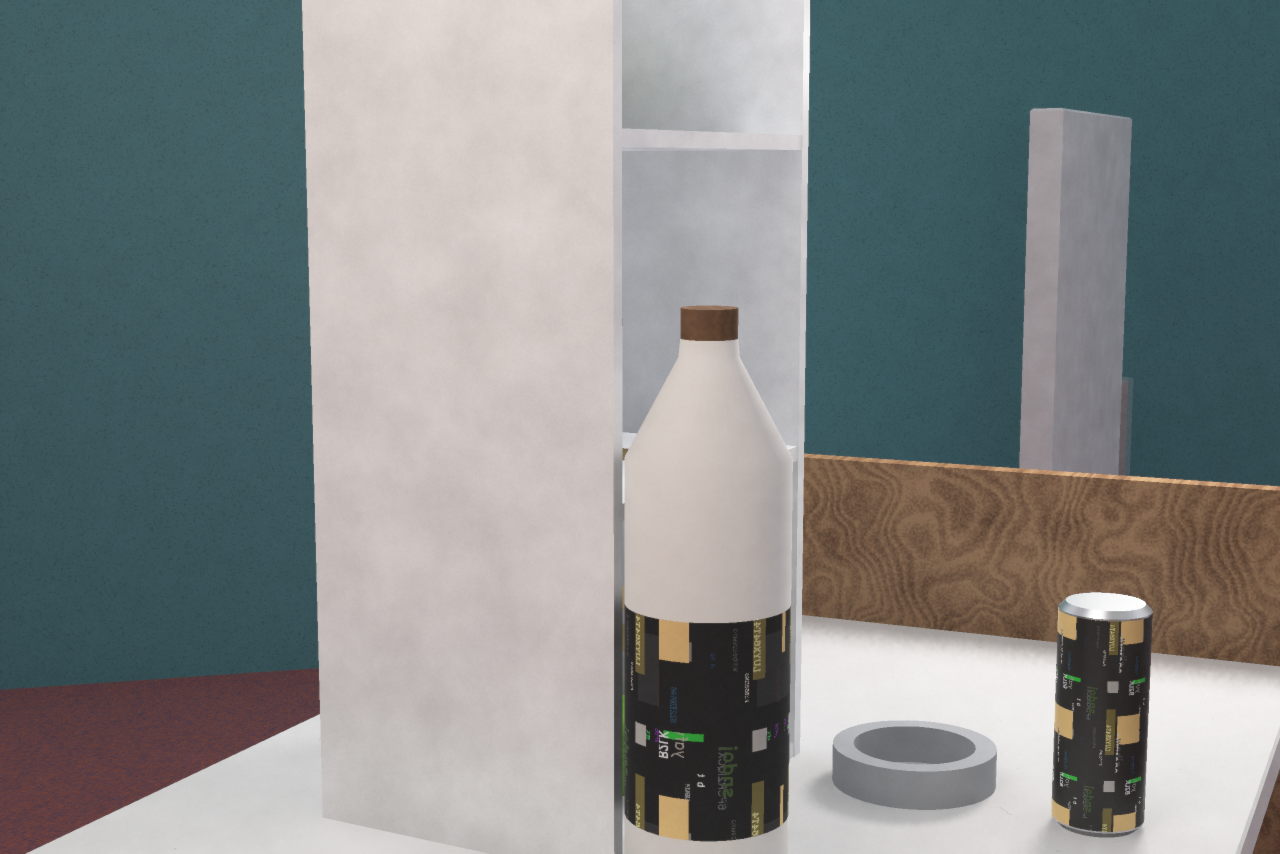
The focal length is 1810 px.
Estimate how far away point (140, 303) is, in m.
3.667
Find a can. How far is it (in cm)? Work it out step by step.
Position in the image: (1101, 714)
Edges: (1096, 836), (1106, 593)
Span in pixels = √((1106 - 1096)² + (836 - 593)²) = 243 px
Actual span ≈ 13.9 cm
Distance = focal length × actual span / span in pixels = 1810 × 13.9 / 243 = 103.5 cm
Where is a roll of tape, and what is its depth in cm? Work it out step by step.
Position in the image: (914, 779)
Edges: (832, 761), (996, 768)
Span in pixels = √((996 - 832)² + (768 - 761)²) = 164 px
Actual span ≈ 10.0 cm
Distance = focal length × actual span / span in pixels = 1810 × 10.0 / 164 = 110.4 cm
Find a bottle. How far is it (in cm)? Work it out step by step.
Position in the image: (707, 608)
Edges: (625, 580), (790, 580)
Span in pixels = 790 - 625 = 165 px
Actual span ≈ 8.5 cm
Distance = focal length × actual span / span in pixels = 1810 × 8.5 / 165 = 93.2 cm
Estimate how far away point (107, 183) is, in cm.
361.9
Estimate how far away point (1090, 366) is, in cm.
325.8
